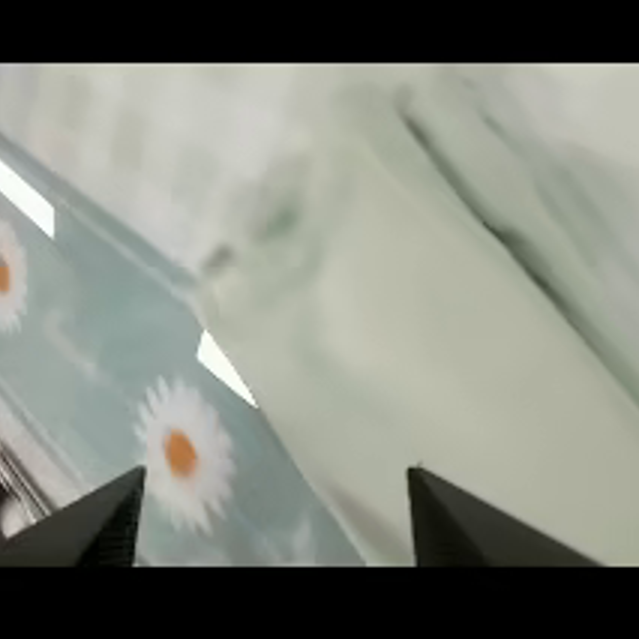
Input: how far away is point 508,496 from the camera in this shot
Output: Approx. 31.7 centimeters.
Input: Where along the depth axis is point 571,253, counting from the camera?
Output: Approx. 28.0 centimeters.
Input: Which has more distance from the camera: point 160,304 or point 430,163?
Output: Point 160,304.
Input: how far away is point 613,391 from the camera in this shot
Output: Approx. 28.1 centimeters.
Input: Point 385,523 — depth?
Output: Approx. 36.6 centimeters.
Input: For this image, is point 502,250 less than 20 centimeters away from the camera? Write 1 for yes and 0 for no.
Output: 0
